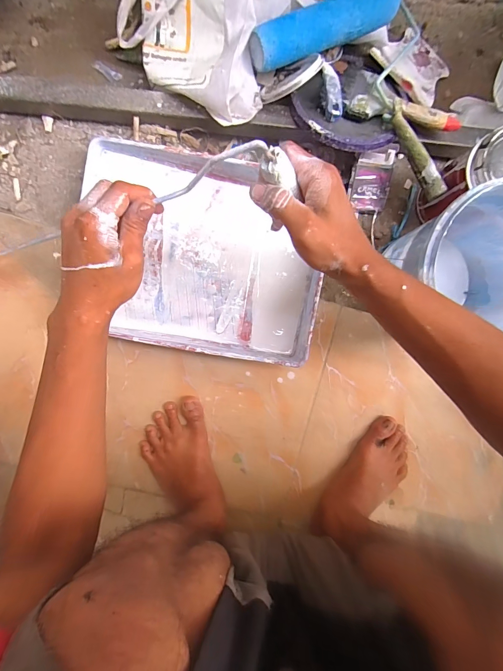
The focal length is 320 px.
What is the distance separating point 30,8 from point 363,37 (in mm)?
505

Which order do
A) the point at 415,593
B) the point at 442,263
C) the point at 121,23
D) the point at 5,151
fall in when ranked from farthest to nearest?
the point at 442,263 → the point at 5,151 → the point at 121,23 → the point at 415,593

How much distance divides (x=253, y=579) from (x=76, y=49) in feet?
2.445

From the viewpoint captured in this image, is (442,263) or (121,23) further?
(442,263)

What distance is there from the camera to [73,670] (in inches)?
5.45

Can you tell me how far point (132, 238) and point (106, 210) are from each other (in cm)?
3.2

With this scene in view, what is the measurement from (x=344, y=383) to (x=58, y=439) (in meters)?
0.434

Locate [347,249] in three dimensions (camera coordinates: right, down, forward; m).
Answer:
(0.087, -0.078, 0.292)

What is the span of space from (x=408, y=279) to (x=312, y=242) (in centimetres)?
9.3

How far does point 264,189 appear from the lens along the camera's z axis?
0.281m

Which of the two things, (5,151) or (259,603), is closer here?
(259,603)

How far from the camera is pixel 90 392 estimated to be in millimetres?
321

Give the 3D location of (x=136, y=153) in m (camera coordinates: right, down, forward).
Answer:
(-0.167, -0.263, 0.466)

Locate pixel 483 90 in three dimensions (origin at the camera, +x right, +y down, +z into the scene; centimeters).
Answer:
(38.7, -40.9, 53.6)

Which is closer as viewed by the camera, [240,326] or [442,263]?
[240,326]

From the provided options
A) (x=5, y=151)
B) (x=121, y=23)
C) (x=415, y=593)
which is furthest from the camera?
(x=5, y=151)

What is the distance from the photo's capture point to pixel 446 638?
0.670 feet

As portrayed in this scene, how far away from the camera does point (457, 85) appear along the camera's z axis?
1.789 feet

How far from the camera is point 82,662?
14.2 cm

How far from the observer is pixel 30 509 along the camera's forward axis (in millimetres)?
289

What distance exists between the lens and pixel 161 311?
0.501 meters

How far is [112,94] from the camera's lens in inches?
18.12

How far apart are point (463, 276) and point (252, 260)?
366 mm
